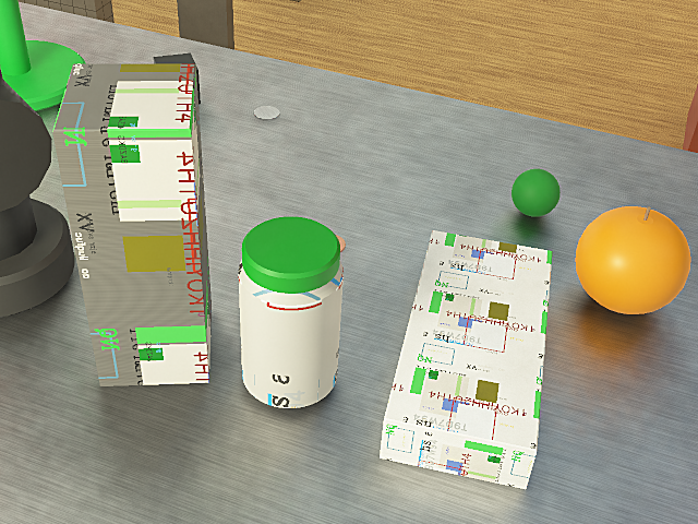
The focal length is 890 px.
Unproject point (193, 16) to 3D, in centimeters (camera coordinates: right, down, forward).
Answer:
(-36.4, -57.4, 208.5)

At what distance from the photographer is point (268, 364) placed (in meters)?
0.542

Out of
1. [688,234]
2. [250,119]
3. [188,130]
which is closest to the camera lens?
[188,130]

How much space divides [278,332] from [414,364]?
0.302ft

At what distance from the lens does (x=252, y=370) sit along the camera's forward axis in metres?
0.556

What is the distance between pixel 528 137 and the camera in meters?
0.847

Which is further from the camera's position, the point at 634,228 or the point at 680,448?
the point at 634,228

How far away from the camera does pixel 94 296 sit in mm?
528

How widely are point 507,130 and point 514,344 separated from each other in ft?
1.101

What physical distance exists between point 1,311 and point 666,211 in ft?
1.770

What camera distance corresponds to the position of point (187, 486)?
1.713 feet

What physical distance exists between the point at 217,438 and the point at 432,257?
0.201 meters

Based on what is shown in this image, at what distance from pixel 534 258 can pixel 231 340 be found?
22.5cm

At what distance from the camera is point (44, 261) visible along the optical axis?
0.620 metres

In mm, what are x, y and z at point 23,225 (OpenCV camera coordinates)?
(-226, -25, 618)

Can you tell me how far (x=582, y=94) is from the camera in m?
2.687

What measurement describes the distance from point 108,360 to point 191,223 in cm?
12.2

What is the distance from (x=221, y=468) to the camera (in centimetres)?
53.3

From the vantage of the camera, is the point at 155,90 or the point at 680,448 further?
the point at 680,448

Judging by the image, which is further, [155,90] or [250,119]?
[250,119]

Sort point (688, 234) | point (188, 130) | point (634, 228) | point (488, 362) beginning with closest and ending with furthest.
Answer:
point (188, 130)
point (488, 362)
point (634, 228)
point (688, 234)

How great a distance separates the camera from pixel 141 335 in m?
0.552

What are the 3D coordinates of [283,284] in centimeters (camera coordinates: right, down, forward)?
(-3.7, 1.3, 50.2)
